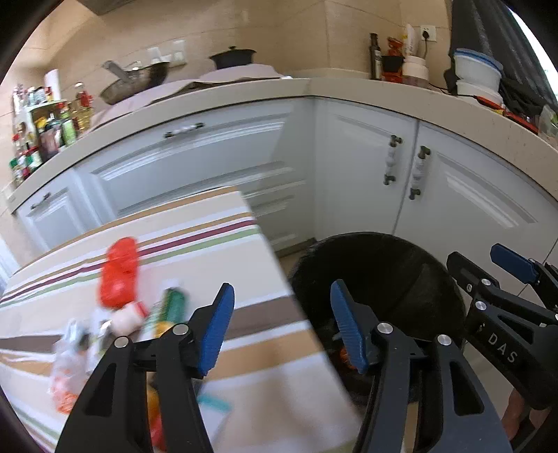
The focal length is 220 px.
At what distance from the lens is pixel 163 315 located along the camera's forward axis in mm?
150

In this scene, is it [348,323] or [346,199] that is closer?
[348,323]

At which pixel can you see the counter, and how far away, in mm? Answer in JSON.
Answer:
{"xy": [349, 91], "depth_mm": 420}

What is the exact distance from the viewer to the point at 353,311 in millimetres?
89

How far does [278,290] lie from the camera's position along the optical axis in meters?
0.19

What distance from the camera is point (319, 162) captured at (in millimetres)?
720

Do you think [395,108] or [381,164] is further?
[381,164]

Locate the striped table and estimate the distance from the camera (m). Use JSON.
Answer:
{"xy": [195, 251], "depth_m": 0.241}

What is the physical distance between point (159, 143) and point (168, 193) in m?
0.17

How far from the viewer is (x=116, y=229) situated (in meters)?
0.29

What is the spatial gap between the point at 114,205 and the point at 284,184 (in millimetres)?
604

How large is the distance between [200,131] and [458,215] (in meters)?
0.66

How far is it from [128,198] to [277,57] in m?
1.02

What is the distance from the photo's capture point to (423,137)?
0.32 metres

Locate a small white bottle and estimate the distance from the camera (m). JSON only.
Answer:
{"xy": [127, 317], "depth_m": 0.146}

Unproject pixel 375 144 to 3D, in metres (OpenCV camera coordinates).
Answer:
(0.225, -0.218, 0.449)

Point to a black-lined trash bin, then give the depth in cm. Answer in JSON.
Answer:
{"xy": [380, 265], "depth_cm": 35.4}

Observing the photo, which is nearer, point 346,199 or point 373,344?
point 373,344

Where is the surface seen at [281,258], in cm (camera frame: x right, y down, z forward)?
(-0.4, 11.1, 99.9)

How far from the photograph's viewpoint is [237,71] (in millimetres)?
554

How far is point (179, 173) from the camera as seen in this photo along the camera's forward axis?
58.1 cm

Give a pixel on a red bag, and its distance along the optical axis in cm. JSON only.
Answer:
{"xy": [119, 275], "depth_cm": 16.9}

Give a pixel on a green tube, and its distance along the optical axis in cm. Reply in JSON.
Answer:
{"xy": [171, 307], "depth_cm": 15.7}
